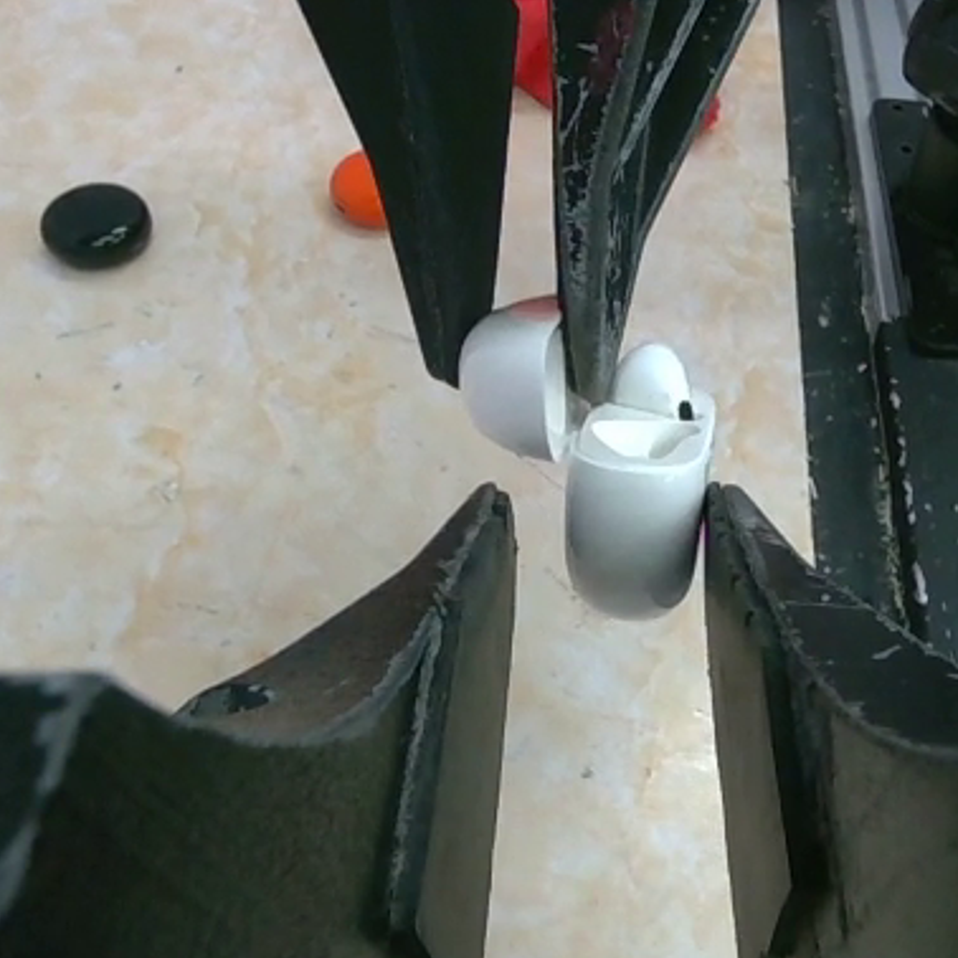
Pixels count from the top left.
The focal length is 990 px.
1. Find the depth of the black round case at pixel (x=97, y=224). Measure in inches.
18.3
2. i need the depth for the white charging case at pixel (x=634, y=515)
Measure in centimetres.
13.4
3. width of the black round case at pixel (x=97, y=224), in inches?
1.9
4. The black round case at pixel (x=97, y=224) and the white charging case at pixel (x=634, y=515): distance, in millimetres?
422
